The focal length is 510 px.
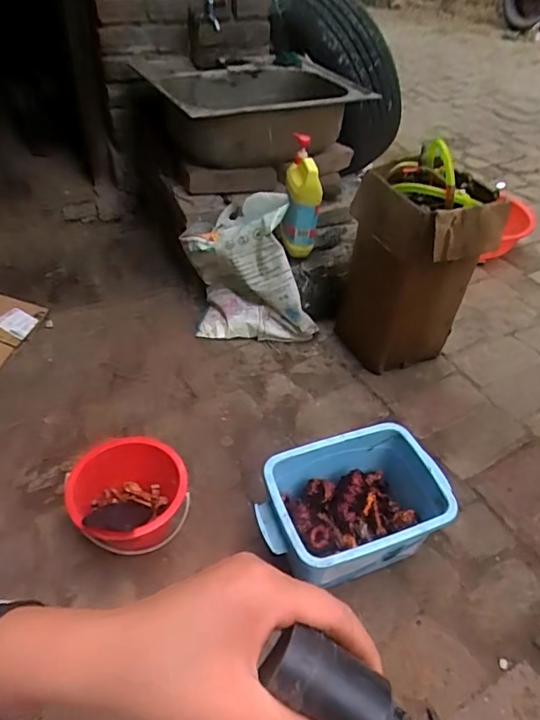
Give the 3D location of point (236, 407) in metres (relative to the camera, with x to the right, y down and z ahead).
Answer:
(-0.073, 0.103, 1.120)

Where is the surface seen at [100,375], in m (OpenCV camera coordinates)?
(-0.388, 0.035, 1.180)

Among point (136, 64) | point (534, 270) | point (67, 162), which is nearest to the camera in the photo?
point (136, 64)

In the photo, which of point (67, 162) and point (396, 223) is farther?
point (67, 162)

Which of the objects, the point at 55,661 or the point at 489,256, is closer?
the point at 55,661

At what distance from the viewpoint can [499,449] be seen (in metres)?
1.060

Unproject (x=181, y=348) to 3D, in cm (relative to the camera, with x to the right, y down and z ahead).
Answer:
(-21.3, -2.8, 124.1)

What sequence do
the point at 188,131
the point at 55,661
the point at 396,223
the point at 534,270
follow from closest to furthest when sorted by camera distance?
the point at 55,661
the point at 396,223
the point at 188,131
the point at 534,270

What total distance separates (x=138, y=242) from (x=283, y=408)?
0.783m

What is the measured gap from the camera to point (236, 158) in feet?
4.034

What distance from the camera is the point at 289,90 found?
48.07 inches

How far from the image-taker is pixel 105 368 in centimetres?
120.1

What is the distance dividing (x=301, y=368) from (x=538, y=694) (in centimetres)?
73.9

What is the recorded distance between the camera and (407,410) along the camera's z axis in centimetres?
113.0

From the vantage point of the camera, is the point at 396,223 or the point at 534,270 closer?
the point at 396,223

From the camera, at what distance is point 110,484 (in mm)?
879

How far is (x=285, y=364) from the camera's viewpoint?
123.2 centimetres

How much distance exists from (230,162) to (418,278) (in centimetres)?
54.2

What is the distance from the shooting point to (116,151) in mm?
1492

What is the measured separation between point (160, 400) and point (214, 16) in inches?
36.23

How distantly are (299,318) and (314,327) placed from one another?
0.054 metres

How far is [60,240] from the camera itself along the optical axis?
152.7 centimetres

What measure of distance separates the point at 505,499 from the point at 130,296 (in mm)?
1040
